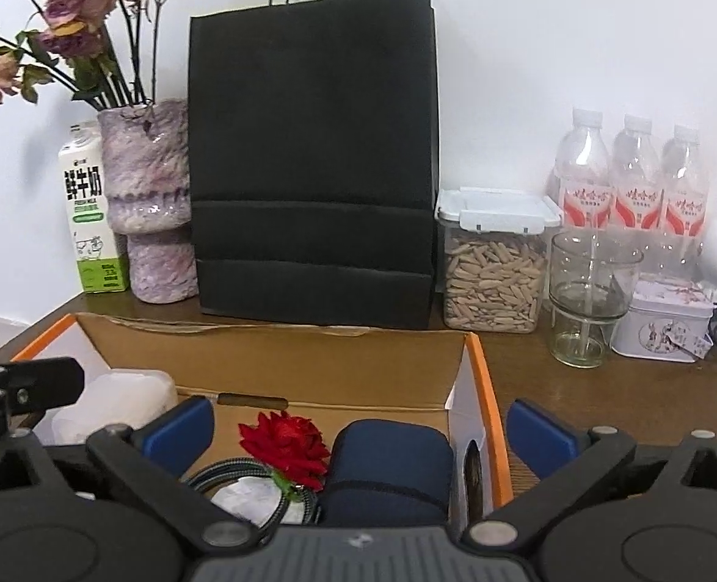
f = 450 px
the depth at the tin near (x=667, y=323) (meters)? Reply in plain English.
In camera coordinates, the tin near (x=667, y=323) has a depth of 0.366m.

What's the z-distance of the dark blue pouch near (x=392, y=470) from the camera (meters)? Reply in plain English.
The dark blue pouch near (x=392, y=470) has a depth from the camera of 0.238m.

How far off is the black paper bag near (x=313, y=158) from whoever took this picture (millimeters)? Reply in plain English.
The camera is separated from the black paper bag near (x=313, y=158) by 415mm.

